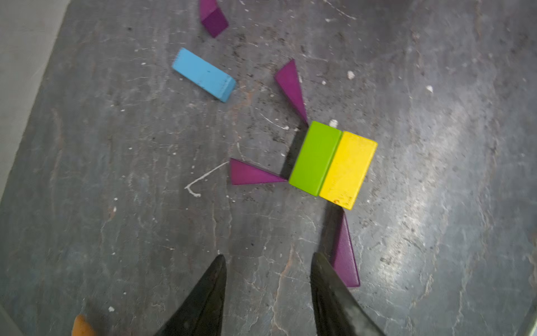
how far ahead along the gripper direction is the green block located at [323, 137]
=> approximately 0.097 meters
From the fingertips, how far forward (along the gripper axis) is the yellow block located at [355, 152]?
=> approximately 0.084 meters
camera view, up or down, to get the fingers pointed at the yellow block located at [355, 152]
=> up
